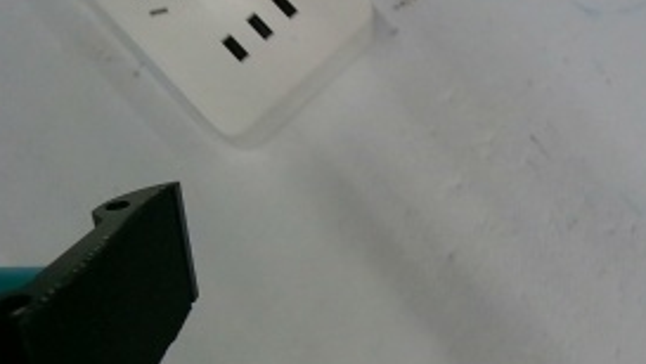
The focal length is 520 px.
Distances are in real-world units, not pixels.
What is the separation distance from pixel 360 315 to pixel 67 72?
179 mm

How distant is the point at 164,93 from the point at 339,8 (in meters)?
0.093

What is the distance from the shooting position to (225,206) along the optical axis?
246mm

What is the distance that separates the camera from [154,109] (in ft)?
0.832

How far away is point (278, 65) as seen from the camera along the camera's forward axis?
222 millimetres

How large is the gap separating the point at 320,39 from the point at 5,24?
154 millimetres

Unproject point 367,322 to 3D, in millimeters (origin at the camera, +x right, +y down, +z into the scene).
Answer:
(21, 65, 235)

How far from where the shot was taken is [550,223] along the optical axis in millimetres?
234

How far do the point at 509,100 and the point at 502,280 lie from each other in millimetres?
87

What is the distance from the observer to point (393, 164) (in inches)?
9.55

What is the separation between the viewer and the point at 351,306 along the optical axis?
237 millimetres

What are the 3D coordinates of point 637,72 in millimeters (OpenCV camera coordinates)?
(155, -55, 238)

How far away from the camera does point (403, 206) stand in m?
0.240

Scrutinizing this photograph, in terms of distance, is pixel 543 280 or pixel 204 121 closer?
pixel 543 280

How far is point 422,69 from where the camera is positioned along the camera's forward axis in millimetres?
247

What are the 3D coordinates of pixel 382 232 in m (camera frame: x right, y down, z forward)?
(0.028, 0.024, 0.239)

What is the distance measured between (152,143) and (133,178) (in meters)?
0.019

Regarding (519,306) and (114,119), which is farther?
(114,119)

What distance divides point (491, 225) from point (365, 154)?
0.068 meters

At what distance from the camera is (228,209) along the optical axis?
0.807ft

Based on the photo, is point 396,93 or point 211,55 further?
point 396,93
